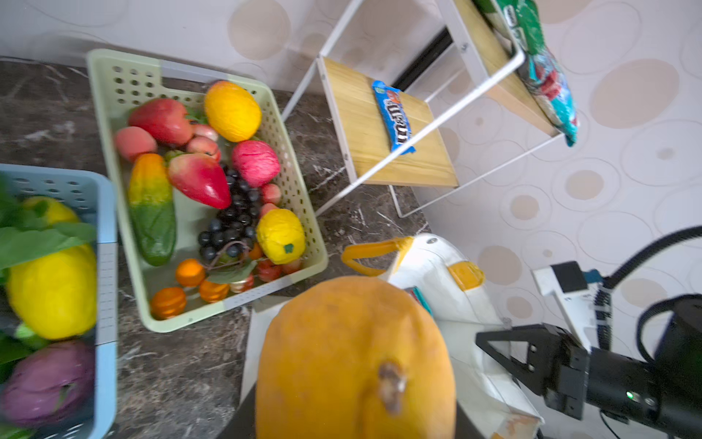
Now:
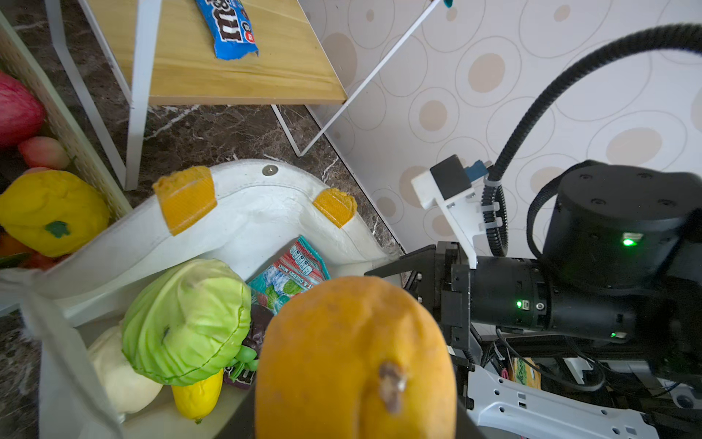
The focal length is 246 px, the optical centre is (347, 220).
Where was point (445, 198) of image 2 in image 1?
[564, 292]
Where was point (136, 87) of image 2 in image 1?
[363, 175]
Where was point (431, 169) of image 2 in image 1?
[552, 266]
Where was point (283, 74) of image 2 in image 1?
[422, 165]
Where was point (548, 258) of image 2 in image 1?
[660, 364]
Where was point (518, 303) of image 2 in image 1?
[628, 394]
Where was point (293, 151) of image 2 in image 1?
[396, 212]
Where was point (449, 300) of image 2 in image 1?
[567, 374]
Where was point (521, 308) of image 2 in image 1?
[632, 399]
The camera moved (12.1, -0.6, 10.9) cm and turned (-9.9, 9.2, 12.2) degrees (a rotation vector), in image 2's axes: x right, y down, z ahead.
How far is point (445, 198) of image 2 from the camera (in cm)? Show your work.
In image 1: (564, 292)
Lens distortion: small
With the camera's turn undone = (564, 292) rotated by (9.9, -9.2, -12.2) degrees = (504, 205)
Disparity in x = 504 - 445 = 59 px
Pixels from centre = 504 - 347 = 157 px
Depth = (focal length * move right - pixels from centre * move ahead) / disparity = (246 * 12.1 - 157 * 10.9) / 59 = (2976.6 - 1711.3) / 59 = 1265.3 / 59 = 21.4 cm
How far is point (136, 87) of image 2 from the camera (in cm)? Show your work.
In image 1: (363, 175)
Lens distortion: small, but non-square pixels can throw off triangulation
Depth by eye ≈ 19.5 cm
